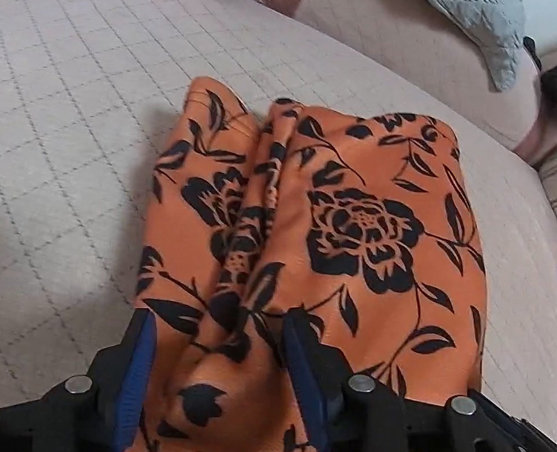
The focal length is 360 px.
What is the depth value of point (251,365), in mm? Format: JSON
Answer: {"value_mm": 116}
What is the depth value of point (3,140), in mm? Format: JSON
Answer: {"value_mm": 162}
What is the depth value of point (88,443), in mm? Format: JSON
Answer: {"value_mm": 56}
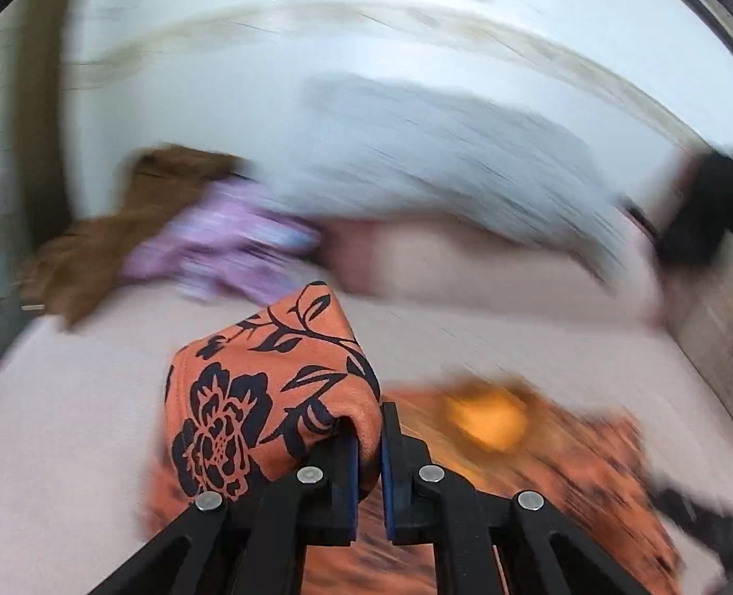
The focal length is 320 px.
What is the depth value of point (138,201), in mm? Format: JSON
Answer: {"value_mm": 603}
What is the depth value of point (544,325), in mm? Format: JSON
Answer: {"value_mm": 538}
What is the depth value of point (508,469), in mm? Format: JSON
Answer: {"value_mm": 275}
